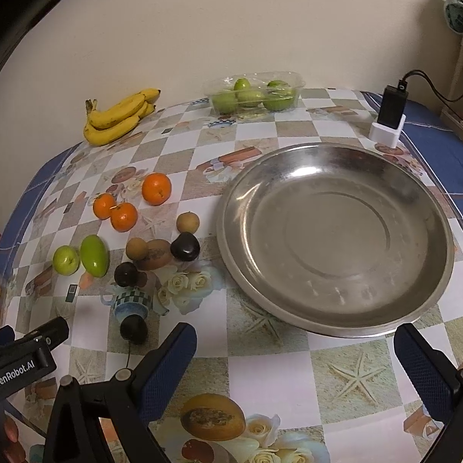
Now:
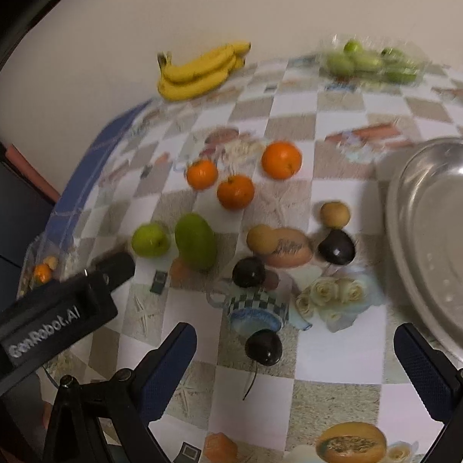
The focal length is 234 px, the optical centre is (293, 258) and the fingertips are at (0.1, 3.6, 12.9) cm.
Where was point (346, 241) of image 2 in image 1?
[194, 242]
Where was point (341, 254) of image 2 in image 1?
[189, 252]
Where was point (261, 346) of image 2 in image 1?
[128, 326]
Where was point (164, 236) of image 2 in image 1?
[75, 257]
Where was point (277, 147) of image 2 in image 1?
[151, 178]
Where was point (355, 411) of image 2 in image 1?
[207, 383]
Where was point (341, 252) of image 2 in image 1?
[190, 251]
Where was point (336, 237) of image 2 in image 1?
[185, 239]
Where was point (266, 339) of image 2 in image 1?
[133, 322]
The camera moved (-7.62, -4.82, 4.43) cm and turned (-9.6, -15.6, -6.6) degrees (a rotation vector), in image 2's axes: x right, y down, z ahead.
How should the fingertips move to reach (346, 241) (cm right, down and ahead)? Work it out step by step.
In image 1: (194, 242)
Lens distortion: too large to triangulate
Depth by eye ≈ 17.3 cm
Right of the camera = (x − centre x) × depth / focal length = (346 − 293) × 17.3 / 234 = 3.9 cm
Down from the camera = (y − centre y) × depth / focal length = (241 − 258) × 17.3 / 234 = -1.3 cm
Offset = (right, down, depth) − fingertips = (3.9, -1.3, 17.3) − (0.1, 3.6, 12.9) = (3.8, -4.9, 4.4) cm
If I closed now, would that point be between the fingertips? no
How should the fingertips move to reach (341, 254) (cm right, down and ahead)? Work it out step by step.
In image 1: (189, 252)
Lens distortion: too large to triangulate
Depth by eye ≈ 17.2 cm
Right of the camera = (x − centre x) × depth / focal length = (341 − 293) × 17.2 / 234 = 3.5 cm
Down from the camera = (y − centre y) × depth / focal length = (254 − 258) × 17.2 / 234 = -0.3 cm
Offset = (right, down, depth) − fingertips = (3.5, -0.3, 17.2) − (0.1, 3.6, 12.9) = (3.4, -3.9, 4.3) cm
If I closed now, would that point be between the fingertips? no
